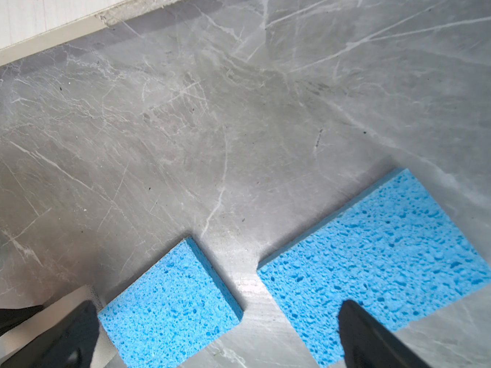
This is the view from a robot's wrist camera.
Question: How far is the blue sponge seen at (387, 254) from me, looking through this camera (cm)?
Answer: 16.2

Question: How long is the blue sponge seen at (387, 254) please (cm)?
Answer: 12.1

